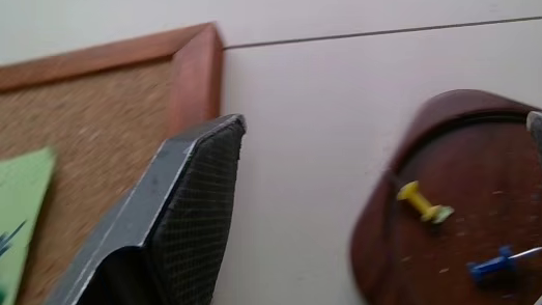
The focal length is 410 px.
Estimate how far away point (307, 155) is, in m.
0.17
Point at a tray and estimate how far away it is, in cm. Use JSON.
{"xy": [375, 244], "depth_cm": 13.6}
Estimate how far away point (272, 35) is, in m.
0.21
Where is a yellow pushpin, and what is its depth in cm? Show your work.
Location: (424, 204)
Edge pixels: (401, 188), (444, 220)
Size in pixels = √((444 − 401)² + (220 − 188)²) = 54 px
Real size ≈ 1.8 cm
Distance from the camera = focal length × real size / size in pixels = 410 × 1.8 / 54 = 13.7 cm
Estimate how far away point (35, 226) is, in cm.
15.4
